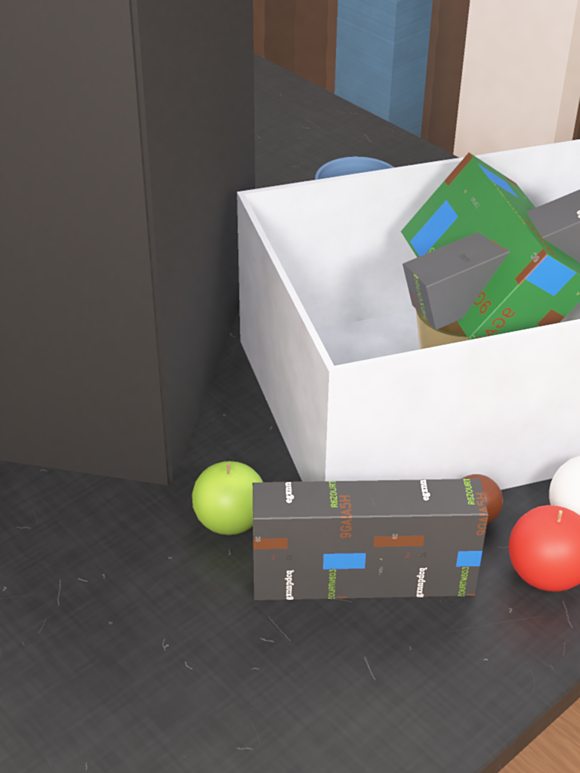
Question: How far away does the box seen at (503, 219) sit from the point where this was shot? Tell me briefly.
Answer: In this image, the depth of the box seen at (503, 219) is roughly 40.2 inches.

Question: How far into the scene is the spot at (38, 387), counting from the camera? Tell me briefly.
Answer: The depth of the spot at (38, 387) is 39.3 inches.

Question: How far back from the lens is the spot at (498, 632)? Tell me briefly.
Answer: In this image, the depth of the spot at (498, 632) is roughly 36.5 inches.

Question: Say the depth of the spot at (522, 771). Tell me briefly.
Answer: The spot at (522, 771) sits 72.6 inches from the camera.

